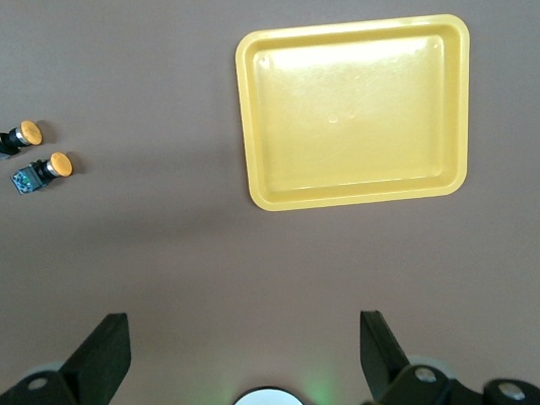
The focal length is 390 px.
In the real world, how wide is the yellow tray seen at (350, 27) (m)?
0.336 m

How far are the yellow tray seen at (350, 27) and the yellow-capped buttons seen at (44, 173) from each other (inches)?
19.6 in

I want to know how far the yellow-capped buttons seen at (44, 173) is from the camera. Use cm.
58.4 cm

